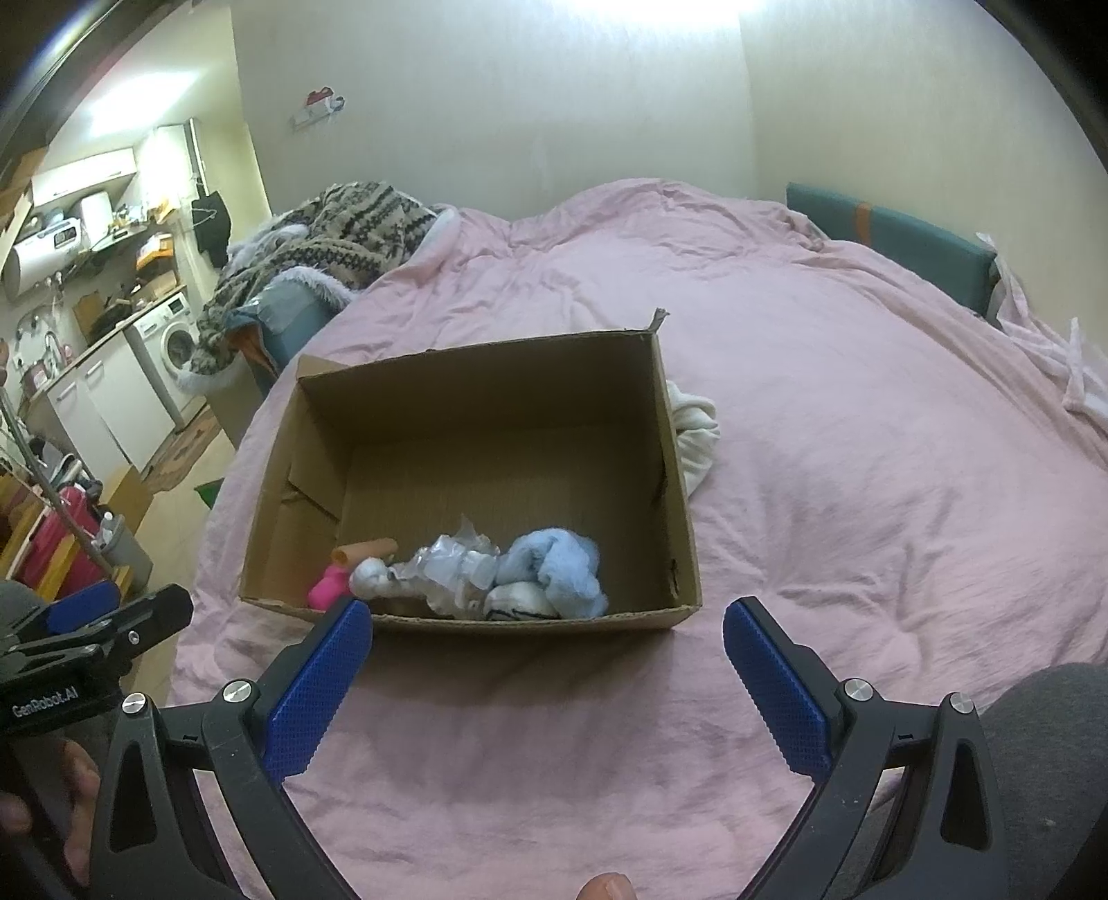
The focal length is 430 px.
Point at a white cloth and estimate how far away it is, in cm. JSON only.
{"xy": [694, 414], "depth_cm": 36.5}
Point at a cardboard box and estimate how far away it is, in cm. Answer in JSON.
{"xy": [513, 435], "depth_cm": 36.6}
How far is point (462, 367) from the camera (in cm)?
29.7
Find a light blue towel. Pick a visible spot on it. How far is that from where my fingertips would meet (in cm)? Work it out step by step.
Where the fingertips would meet: at (554, 597), depth ≈ 12.9 cm
Light blue towel: at (555, 557), depth ≈ 23.6 cm
Ahead = object depth - fingertip depth = 23.6 - 12.9 = 10.7 cm
Right of the fingertips ≈ 0.2 cm
Down from the fingertips ≈ 0.7 cm
Total distance = √(ahead² + right² + down²) = √(10.7² + 0.2² + 0.7²) = 10.7 cm
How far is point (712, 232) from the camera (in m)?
1.034
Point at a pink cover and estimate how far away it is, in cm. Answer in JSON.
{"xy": [906, 491], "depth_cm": 29.4}
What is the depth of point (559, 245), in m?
1.196
